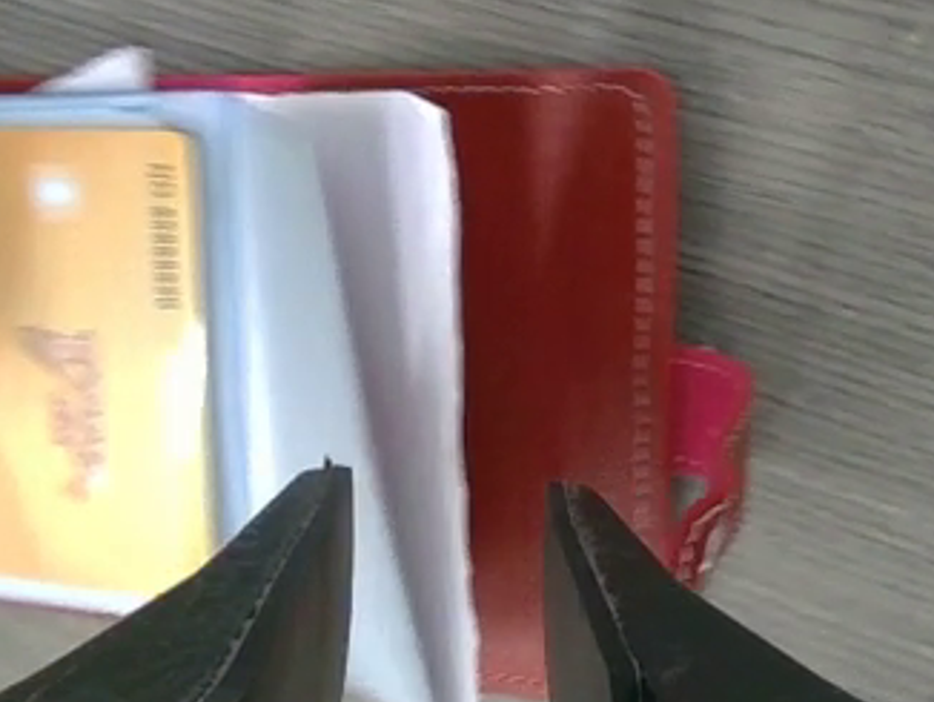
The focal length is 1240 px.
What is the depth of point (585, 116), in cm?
18.3
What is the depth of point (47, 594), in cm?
23.7
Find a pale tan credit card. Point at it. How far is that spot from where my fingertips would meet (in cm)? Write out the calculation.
Where the fingertips would meet: at (434, 506), depth ≈ 14.9 cm
Pale tan credit card: at (70, 287), depth ≈ 21.9 cm
Forward = object depth - fingertip depth = 21.9 - 14.9 = 7.0 cm
Right of the fingertips ≈ -6.6 cm
Down from the fingertips ≈ -3.1 cm
Distance = √(forward² + right² + down²) = √(7.0² + (-6.6)² + (-3.1)²) = 10.1 cm
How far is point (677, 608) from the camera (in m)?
0.10
